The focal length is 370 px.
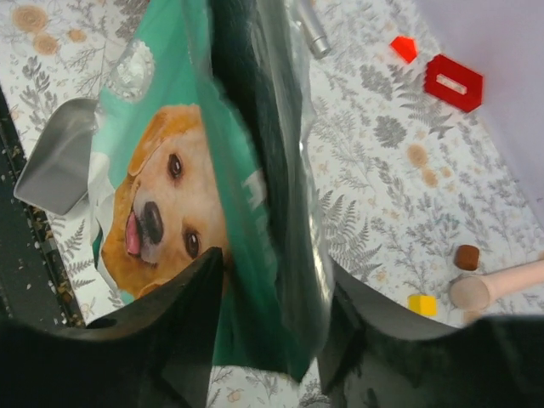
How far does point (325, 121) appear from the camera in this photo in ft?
1.824

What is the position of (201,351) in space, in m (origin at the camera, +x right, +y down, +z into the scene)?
(-0.020, 0.042, 0.103)

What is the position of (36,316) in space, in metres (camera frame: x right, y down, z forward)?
(-0.240, 0.115, 0.365)

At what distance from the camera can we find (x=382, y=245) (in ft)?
1.724

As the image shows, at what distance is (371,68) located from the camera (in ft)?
2.035

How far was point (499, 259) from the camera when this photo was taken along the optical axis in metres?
0.590

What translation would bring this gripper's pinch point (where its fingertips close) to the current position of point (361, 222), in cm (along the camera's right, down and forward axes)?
(13.1, 0.6, 37.6)

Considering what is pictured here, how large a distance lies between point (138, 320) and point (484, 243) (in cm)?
63.6

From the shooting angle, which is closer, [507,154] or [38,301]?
[38,301]

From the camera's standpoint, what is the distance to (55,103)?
0.434 metres

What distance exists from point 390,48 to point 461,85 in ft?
0.460

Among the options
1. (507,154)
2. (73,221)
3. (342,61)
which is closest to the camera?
(73,221)

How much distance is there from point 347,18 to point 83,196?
20.28 inches

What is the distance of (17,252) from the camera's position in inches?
14.80

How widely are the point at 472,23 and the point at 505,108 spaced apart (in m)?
0.161

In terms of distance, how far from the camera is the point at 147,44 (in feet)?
0.707

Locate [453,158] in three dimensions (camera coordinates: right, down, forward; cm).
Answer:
(30.6, -7.6, 62.2)

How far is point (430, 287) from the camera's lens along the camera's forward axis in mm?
532

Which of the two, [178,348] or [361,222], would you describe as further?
[361,222]

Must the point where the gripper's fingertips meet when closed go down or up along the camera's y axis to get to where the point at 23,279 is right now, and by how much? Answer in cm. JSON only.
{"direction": "down", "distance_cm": 5.8}

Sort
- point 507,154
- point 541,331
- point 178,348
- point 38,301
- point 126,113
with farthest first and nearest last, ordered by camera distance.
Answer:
1. point 507,154
2. point 38,301
3. point 126,113
4. point 178,348
5. point 541,331

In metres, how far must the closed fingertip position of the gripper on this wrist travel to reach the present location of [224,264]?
0.021

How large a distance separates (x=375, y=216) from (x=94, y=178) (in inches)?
15.51

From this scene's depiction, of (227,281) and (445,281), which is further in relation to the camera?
(445,281)

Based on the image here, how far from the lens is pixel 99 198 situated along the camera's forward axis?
24.0cm

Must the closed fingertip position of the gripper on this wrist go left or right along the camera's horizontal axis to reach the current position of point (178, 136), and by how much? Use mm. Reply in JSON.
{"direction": "left", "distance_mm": 42}

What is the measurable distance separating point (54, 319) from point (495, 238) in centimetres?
63.3
